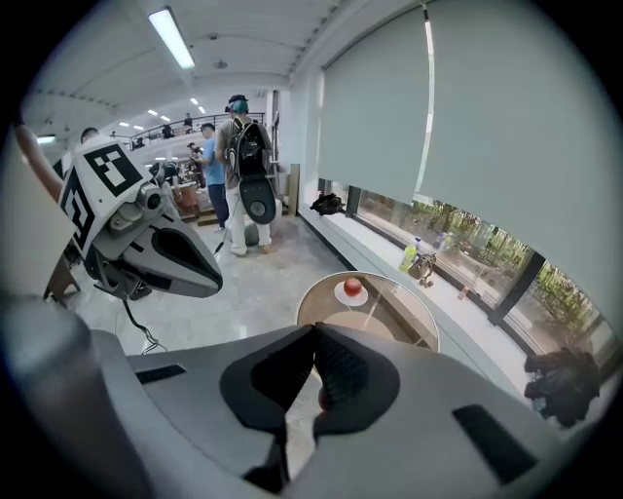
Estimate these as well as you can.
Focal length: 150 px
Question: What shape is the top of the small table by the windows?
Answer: The tabletop is round.

Question: How do the spot at (x=352, y=286) and the surface at (x=308, y=209) compare, which is closer to the camera? Answer in JSON.
Answer: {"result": "spot at (x=352, y=286)"}

Question: When you look at this picture and think about how far things are from the camera, which would you say is nearer, the surface at (x=238, y=168) or the surface at (x=340, y=144)? Answer in JSON.
Answer: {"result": "surface at (x=238, y=168)"}

Question: Please tell me the depth of the surface at (x=382, y=247) as seen from the camera. In feet, please. Answer in JSON.
Answer: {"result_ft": 4.3}

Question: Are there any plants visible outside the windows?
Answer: Yes, there are.

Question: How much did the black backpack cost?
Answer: The photo can't tell me what the backpack cost.

